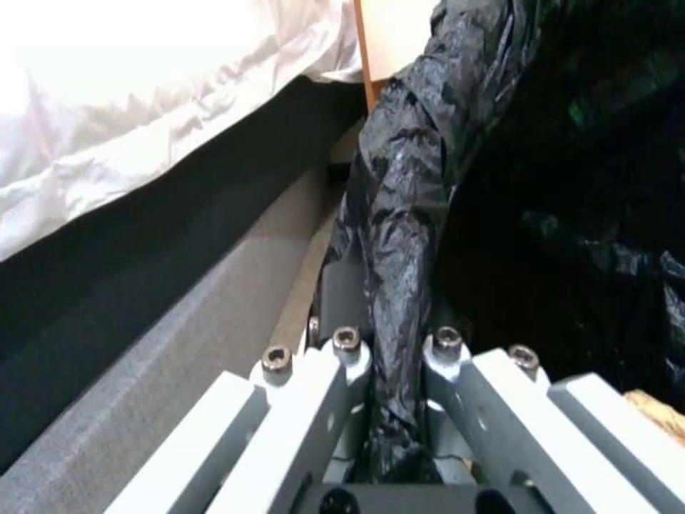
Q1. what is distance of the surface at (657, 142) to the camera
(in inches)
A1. 6.7 in

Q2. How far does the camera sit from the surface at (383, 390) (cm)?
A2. 9.4 cm

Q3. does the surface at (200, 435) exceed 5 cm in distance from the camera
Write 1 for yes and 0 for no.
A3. 1

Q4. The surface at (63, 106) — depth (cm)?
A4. 26.9 cm

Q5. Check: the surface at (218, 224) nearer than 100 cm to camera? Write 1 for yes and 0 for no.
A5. 1

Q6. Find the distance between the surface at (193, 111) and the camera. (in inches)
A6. 15.6 in

